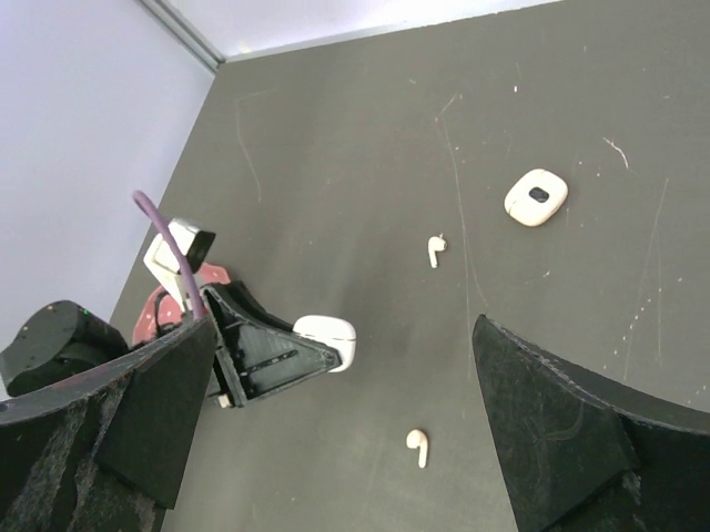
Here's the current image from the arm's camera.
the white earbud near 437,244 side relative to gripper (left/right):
right
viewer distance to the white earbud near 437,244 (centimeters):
44.8
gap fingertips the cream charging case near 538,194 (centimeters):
31.6
